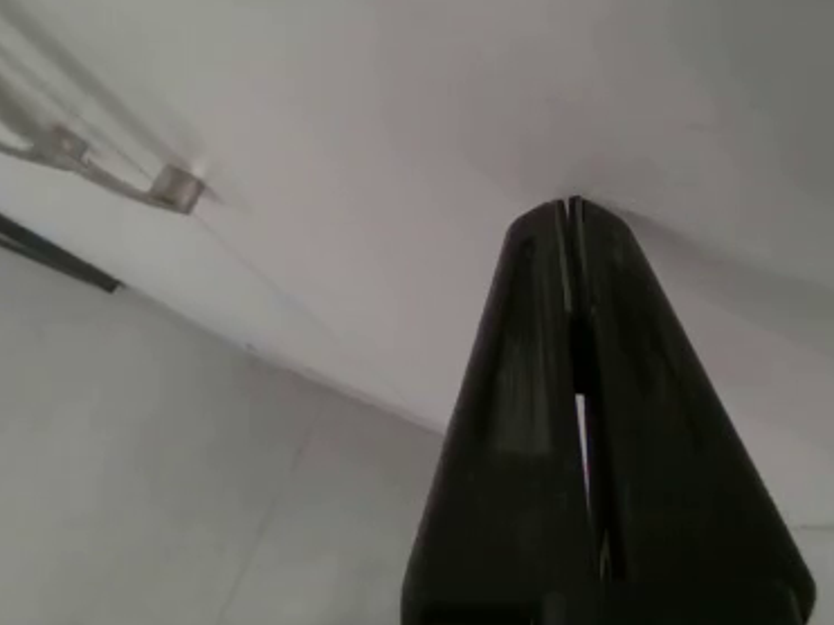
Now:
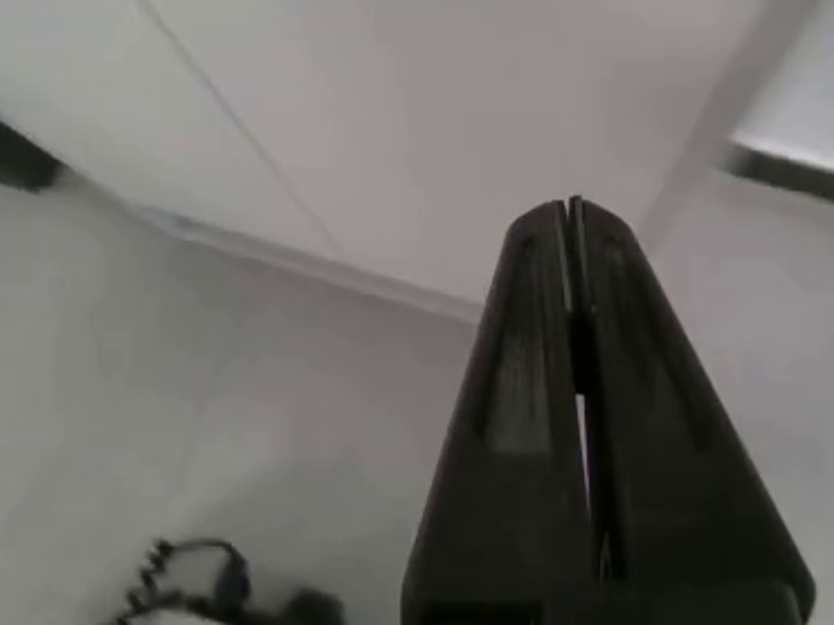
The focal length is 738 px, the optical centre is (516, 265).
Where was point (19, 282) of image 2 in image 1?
[87, 387]
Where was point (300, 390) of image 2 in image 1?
[365, 538]
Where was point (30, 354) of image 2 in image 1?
[88, 468]
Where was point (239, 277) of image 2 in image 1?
[311, 404]
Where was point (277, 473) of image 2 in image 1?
out of view
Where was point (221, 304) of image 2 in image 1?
[290, 432]
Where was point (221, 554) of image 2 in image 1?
out of view
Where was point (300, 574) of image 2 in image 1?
out of view
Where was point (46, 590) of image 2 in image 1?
out of view
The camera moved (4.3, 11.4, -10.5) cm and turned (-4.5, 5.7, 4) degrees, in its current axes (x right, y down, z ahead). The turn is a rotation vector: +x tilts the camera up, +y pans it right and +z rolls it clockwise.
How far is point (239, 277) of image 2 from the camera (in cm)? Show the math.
In image 1: (311, 404)
Lens distortion: small
With the camera's turn undone = (311, 404) rotated by (4.5, -5.7, -4) degrees = (241, 365)
Parallax in y = 365 − 277 = 88 px
Pixels from centre = 365 − 265 = 100 px
Depth = (focal length × move down − pixels from centre × move ahead) / parallax = (738 × 11.4 − 100 × (-10.5)) / 88 = (8413.2 − (-1050)) / 88 = 9463.2 / 88 = 107.5 cm
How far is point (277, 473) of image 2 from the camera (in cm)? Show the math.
In image 1: out of view, so can't triangulate
Depth ≈ 100.3 cm
